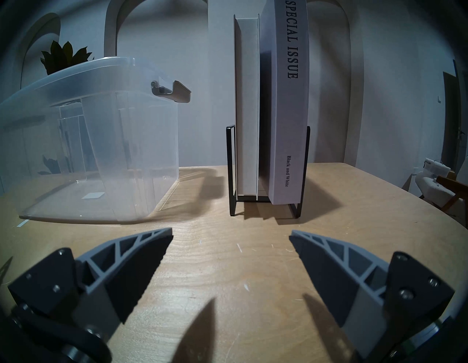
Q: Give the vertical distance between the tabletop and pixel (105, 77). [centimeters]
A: 20.9 cm
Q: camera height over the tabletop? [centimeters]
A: 15.2 cm
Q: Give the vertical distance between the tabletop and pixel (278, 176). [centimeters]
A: 7.0 cm
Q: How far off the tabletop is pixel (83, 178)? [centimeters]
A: 8.0 cm
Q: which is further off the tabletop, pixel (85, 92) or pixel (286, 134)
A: pixel (85, 92)
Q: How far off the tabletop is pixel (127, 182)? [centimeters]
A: 7.0 cm
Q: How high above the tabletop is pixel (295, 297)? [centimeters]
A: 0.0 cm
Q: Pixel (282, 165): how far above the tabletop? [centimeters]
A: 8.5 cm
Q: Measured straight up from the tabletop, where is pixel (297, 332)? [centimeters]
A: 0.0 cm
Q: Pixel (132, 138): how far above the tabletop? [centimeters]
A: 13.1 cm
